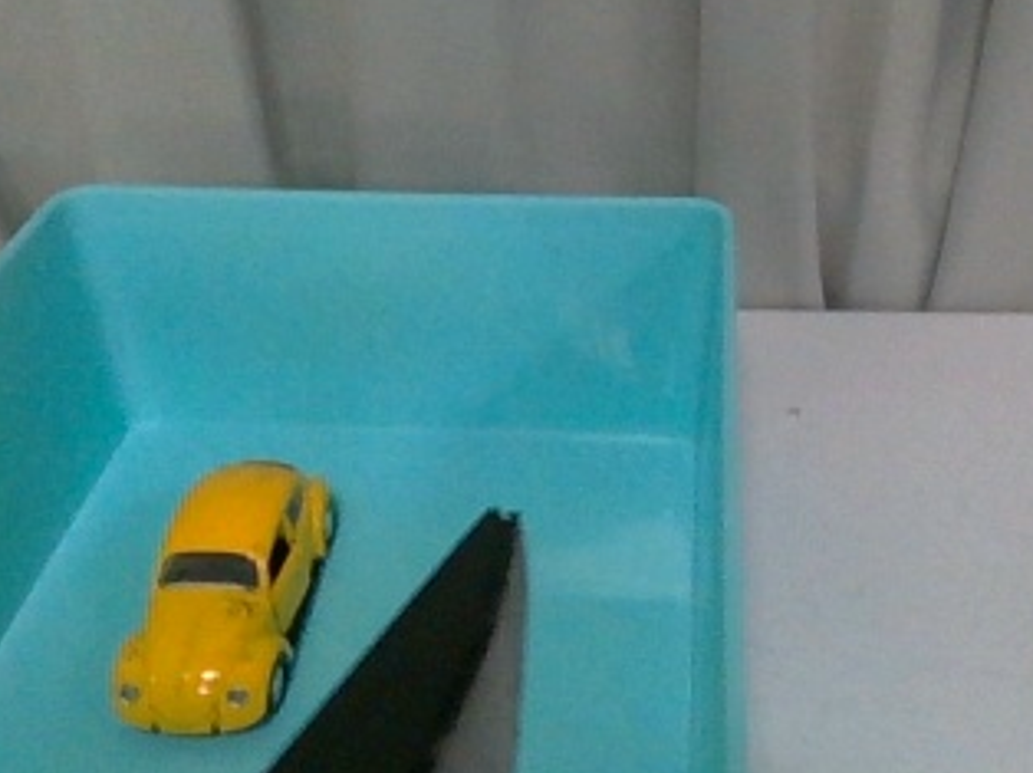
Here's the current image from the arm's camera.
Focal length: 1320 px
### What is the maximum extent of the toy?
8.9 centimetres

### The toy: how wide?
4.4 centimetres

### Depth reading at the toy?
39.3 centimetres

